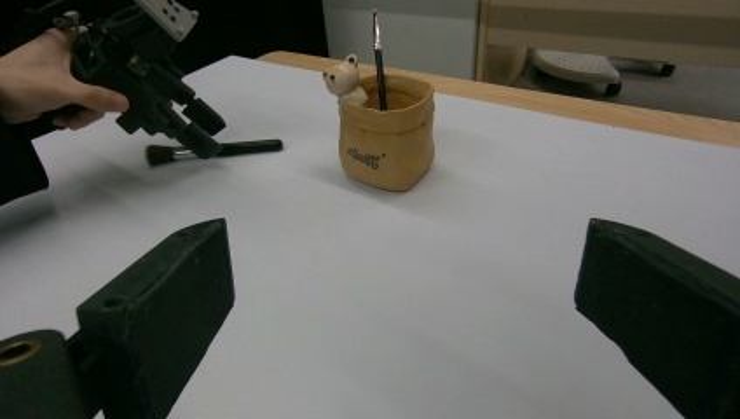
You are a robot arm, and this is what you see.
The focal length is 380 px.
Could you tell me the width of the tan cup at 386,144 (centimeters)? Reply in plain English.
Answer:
A grasp on the tan cup at 386,144 requires a jaw opening of about 7.5 cm.
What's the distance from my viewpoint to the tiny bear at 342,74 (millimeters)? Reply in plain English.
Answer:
The z-distance from the camera to the tiny bear at 342,74 is 286 mm.
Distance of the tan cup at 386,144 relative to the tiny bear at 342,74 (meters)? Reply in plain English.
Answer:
A string stretched from the tiny bear at 342,74 to the tan cup at 386,144 would measure 0.062 m.
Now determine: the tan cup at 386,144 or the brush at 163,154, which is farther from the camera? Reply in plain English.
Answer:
Of the pair the tan cup at 386,144 and the brush at 163,154, the one farther out is the brush.
